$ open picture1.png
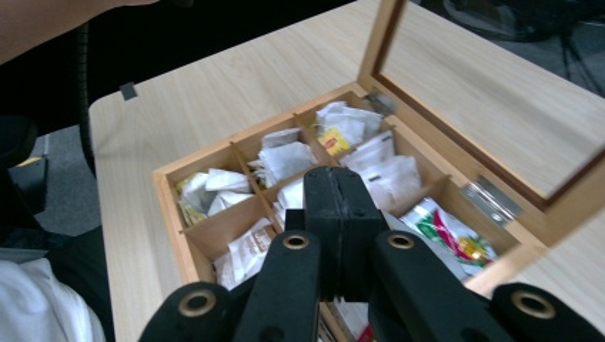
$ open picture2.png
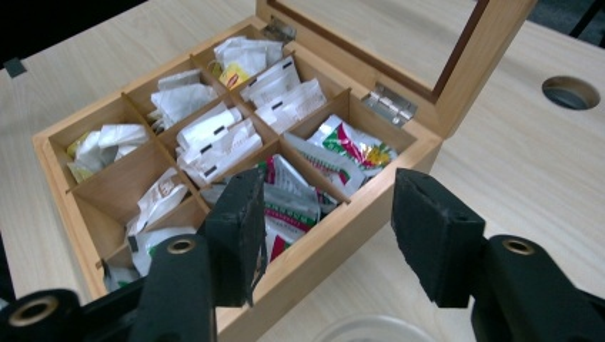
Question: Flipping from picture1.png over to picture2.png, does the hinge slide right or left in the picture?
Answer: left

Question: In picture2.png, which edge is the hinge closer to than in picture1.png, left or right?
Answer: left

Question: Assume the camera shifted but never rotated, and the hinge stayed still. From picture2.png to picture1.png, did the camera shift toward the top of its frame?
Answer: yes

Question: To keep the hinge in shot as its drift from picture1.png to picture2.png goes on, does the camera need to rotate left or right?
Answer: left

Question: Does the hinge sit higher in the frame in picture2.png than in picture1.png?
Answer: yes

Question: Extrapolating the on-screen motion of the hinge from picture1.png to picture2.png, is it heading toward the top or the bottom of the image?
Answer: the top

